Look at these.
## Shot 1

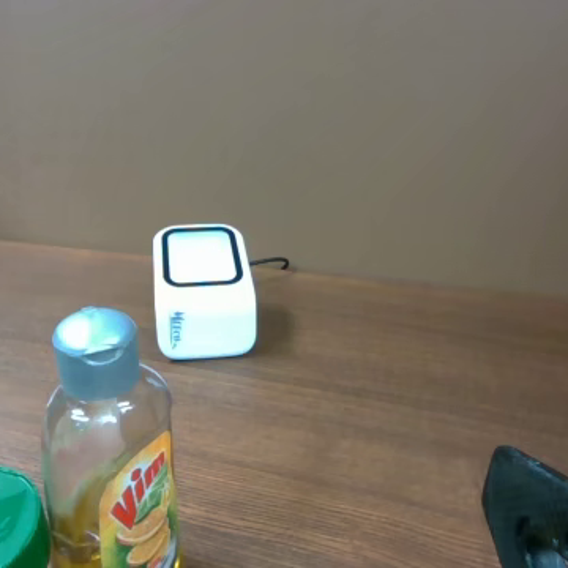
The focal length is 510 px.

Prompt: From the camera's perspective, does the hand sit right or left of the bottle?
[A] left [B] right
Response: B

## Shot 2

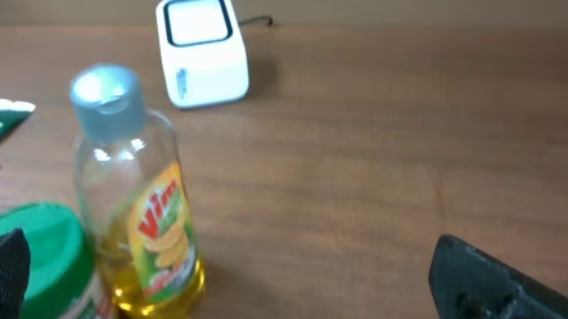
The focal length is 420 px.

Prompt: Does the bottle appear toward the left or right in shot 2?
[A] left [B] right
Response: A

